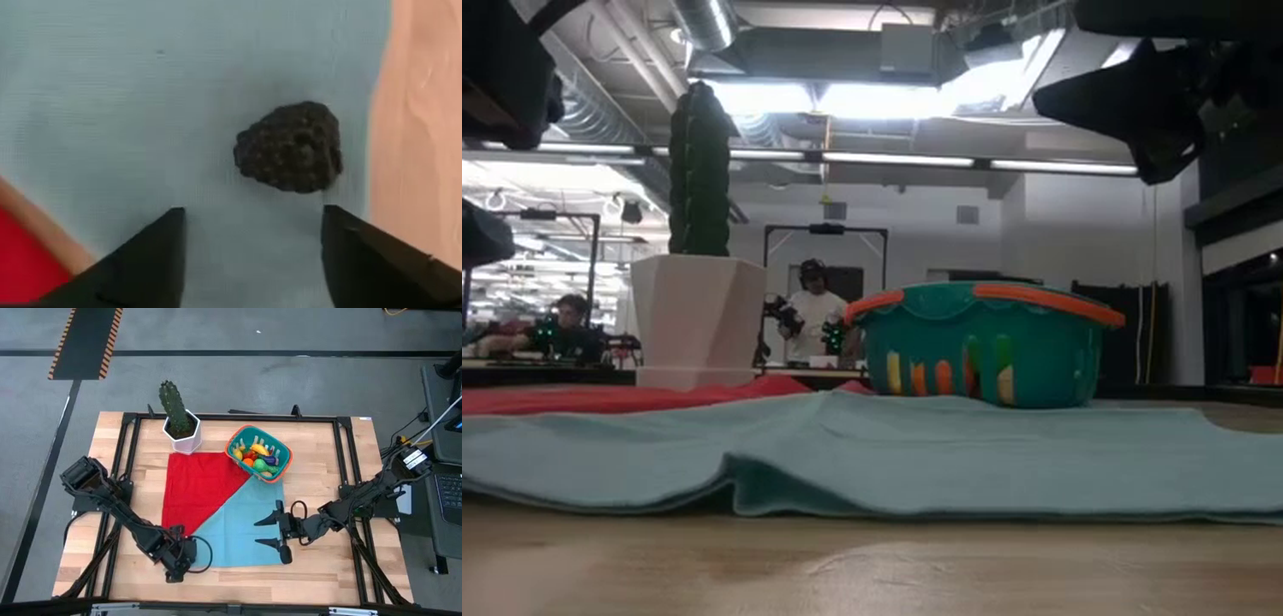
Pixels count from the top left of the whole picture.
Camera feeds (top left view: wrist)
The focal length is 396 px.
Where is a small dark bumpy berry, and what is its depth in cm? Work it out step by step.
Location: (293, 147)
Opposite edges: (235, 147), (339, 147)
Span in pixels = 339 - 235 = 104 px
True span ≈ 2.5 cm
Depth = focal length · true span / span in pixels = 396 · 2.5 / 104 = 9.5 cm
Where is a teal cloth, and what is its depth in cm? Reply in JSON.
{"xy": [119, 77], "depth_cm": 10.3}
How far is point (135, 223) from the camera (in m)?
0.10
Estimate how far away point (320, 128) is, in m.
0.09
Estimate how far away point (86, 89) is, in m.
0.10
